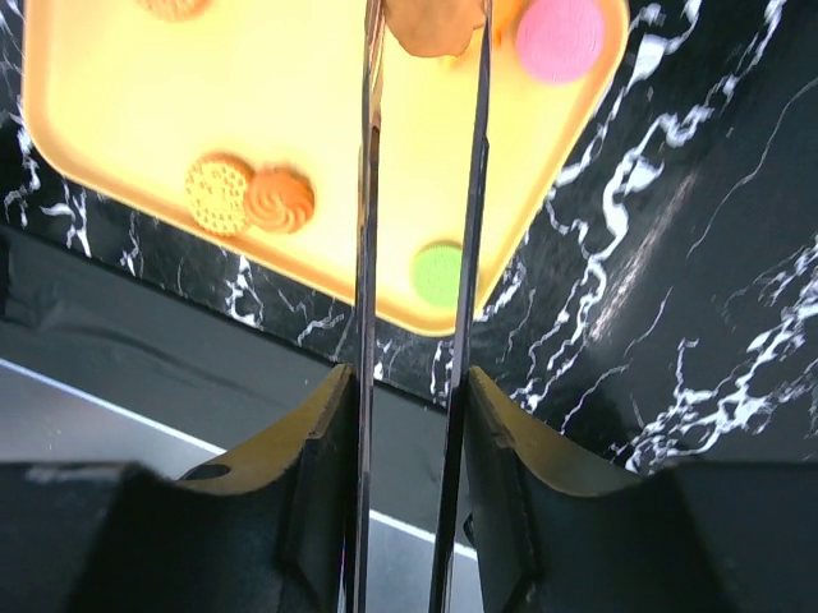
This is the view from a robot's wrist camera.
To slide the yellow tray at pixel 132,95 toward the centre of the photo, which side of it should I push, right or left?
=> left
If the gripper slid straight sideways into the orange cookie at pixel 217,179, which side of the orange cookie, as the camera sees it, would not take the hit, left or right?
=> left
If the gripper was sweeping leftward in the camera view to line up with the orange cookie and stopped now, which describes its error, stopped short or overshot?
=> stopped short
